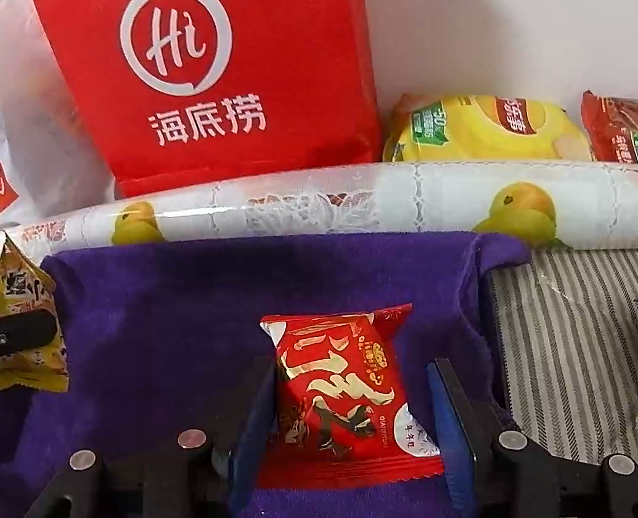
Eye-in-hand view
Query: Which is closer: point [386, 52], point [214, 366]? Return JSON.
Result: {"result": "point [214, 366]"}
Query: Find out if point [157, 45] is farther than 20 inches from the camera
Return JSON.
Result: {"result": false}
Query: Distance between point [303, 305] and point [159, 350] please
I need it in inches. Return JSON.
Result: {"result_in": 3.8}
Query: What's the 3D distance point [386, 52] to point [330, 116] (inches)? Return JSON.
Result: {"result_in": 4.7}
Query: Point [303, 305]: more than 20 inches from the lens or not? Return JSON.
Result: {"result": false}
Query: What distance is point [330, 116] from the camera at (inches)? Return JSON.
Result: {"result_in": 9.1}
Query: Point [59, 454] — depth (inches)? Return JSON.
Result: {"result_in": 6.7}
